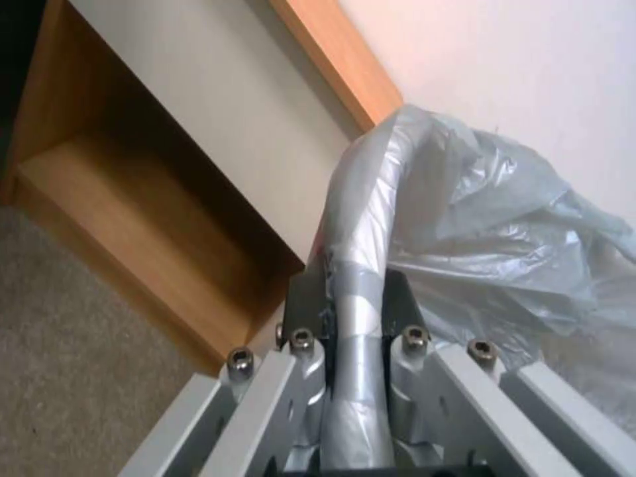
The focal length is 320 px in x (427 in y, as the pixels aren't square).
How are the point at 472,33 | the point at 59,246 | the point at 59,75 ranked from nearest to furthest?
the point at 59,75
the point at 59,246
the point at 472,33

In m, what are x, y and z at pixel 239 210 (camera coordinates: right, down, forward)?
(-0.180, -0.056, 0.739)

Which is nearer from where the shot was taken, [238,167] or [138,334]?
[238,167]

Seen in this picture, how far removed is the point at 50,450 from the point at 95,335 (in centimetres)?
12.3

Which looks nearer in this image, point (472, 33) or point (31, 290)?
point (31, 290)

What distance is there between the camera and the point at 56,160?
0.484 m

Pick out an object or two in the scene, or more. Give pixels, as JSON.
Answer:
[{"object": "garbage bag", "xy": [477, 218]}]

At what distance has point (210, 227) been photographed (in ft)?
2.146

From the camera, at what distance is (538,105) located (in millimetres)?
624

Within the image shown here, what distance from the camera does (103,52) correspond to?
0.463 m

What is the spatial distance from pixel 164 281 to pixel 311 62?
36.7 cm

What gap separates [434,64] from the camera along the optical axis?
621 mm

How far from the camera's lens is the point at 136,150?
0.602 metres

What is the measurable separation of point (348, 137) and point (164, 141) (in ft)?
1.539

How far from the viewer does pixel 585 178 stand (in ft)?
2.194

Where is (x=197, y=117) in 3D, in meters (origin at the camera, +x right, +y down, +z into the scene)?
(-0.141, -0.110, 0.374)

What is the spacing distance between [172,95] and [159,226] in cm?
25.3

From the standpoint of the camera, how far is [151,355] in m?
0.529
